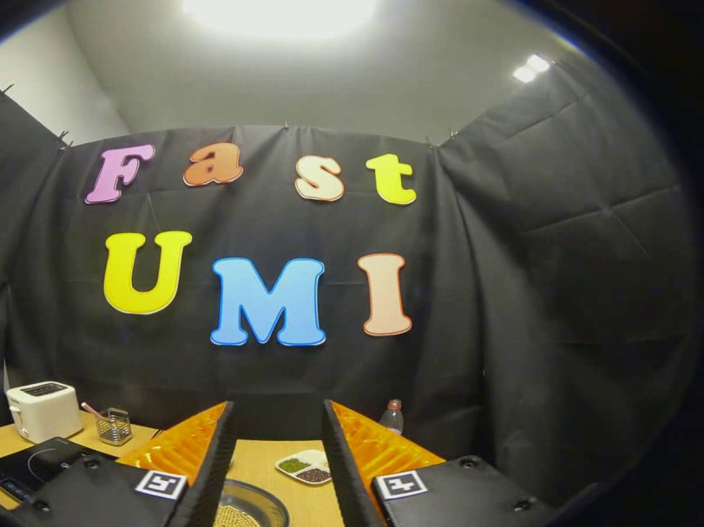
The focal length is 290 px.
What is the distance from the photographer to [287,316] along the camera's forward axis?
0.83m

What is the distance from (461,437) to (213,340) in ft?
3.19

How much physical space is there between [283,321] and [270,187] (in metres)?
0.55

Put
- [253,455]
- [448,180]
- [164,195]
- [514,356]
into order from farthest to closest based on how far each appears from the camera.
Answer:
[448,180], [164,195], [514,356], [253,455]

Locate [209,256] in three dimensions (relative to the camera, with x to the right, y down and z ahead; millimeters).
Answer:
(-459, -34, 822)

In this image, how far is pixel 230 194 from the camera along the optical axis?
0.92m

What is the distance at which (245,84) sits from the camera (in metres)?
1.63

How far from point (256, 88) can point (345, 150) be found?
131.4 cm

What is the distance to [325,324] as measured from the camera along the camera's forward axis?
33.81 inches

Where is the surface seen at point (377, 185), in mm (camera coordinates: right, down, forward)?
(116, -361, 1103)

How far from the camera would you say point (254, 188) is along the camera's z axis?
94.9 cm

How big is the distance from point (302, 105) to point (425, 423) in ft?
8.01

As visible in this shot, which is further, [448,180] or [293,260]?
[448,180]

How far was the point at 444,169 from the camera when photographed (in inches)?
47.98

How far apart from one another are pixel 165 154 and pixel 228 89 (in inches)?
51.33

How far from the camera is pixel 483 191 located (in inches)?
39.70

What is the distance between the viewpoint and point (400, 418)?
56.0cm

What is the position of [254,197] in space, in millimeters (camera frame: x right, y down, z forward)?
(-338, -279, 937)

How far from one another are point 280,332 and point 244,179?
2.130 ft

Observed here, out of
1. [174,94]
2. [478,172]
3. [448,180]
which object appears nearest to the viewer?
[478,172]

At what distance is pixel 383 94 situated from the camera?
183.7 cm

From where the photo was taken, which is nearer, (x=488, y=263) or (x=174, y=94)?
(x=488, y=263)

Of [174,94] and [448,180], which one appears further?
[174,94]
